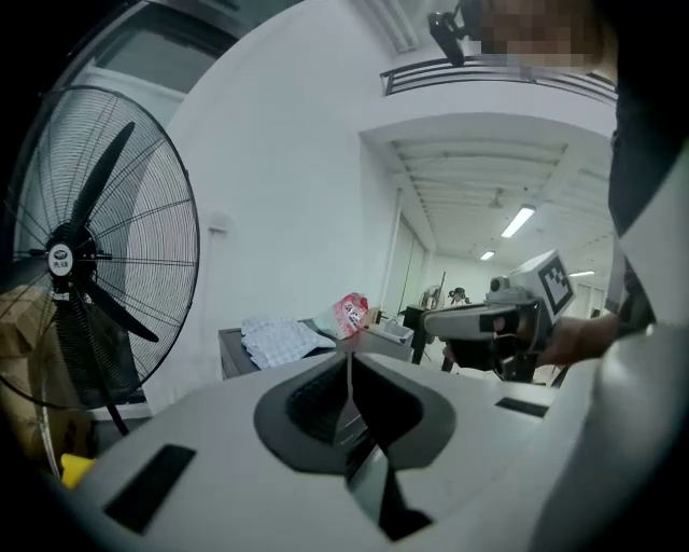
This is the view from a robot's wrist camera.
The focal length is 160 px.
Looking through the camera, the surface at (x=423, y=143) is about 1.36 meters away.
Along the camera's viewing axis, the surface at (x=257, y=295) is 0.81 meters out.
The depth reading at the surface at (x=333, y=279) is 1.31 meters.
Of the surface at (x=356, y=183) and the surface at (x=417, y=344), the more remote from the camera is the surface at (x=417, y=344).
